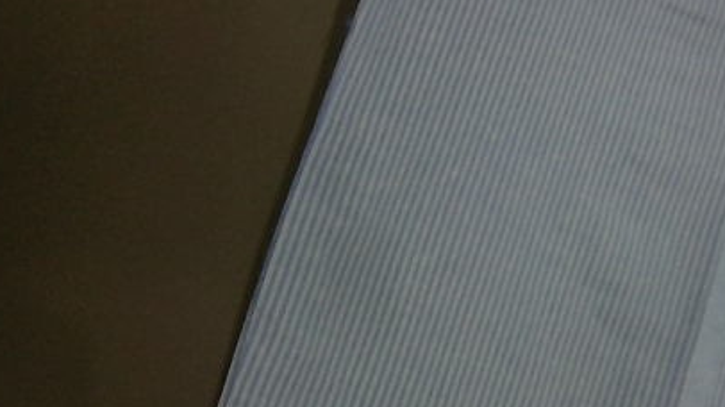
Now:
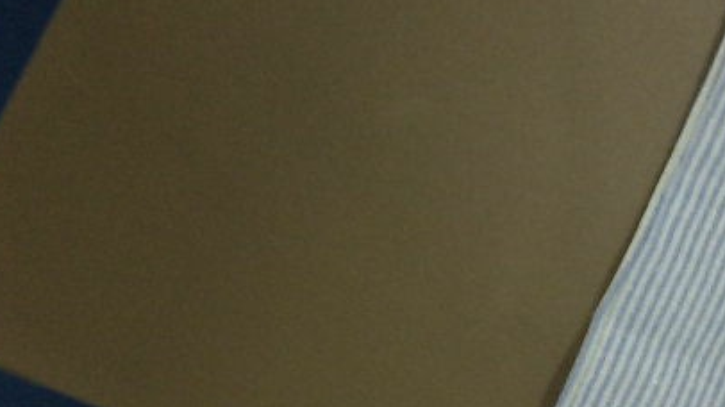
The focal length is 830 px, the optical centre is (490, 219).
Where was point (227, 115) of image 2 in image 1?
out of view
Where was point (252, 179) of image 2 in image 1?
out of view
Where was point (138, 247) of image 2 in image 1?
out of view
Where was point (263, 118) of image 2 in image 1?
out of view
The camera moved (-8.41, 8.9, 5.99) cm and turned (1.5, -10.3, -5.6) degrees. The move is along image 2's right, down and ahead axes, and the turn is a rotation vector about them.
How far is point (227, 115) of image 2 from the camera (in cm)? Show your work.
Match in image 1: out of view, so can't triangulate
Depth ≈ 15.0 cm
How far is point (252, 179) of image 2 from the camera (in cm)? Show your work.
Match in image 1: out of view, so can't triangulate
Depth ≈ 15.1 cm
